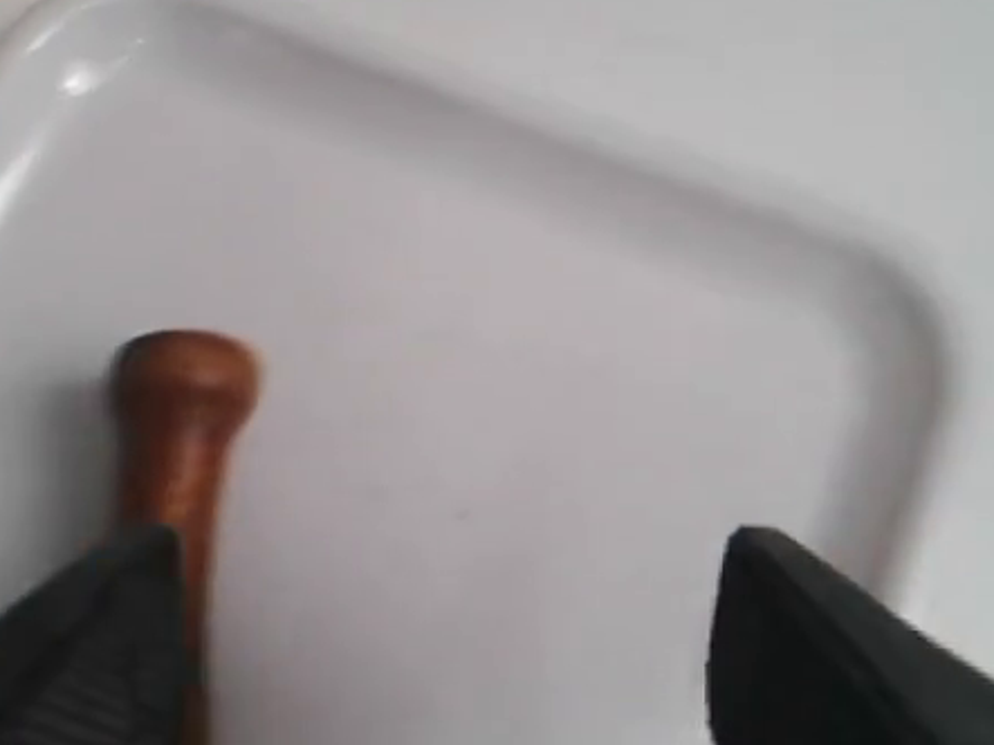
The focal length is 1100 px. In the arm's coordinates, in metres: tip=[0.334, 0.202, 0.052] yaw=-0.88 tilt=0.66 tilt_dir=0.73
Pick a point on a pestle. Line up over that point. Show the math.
Pestle: at (185, 422)
Going straight down, the gripper lands at: (446, 677)
Error right in the picture ~ -0.043 m
Error up in the picture ~ 0.038 m
Picture right, in the arm's axes = (cos(yaw), sin(yaw)) = (cos(-0.88), sin(-0.88)) = (0.637, -0.771)
Picture up, in the arm's axes = (-sin(yaw), cos(yaw)) = (0.771, 0.637)
Move = error right * picture right + error up * picture up = -0.043 * (0.637, -0.771) + 0.038 * (0.771, 0.637) = (0.002, 0.057) m
Goal = tip + move = (0.334, 0.202) + (0.002, 0.057) = (0.336, 0.259) m
Length of the move = sqrt(0.002**2 + 0.057**2) = 0.057 m
Lined up already (within 0.02 m)? 0.057 >= 0.02, so no
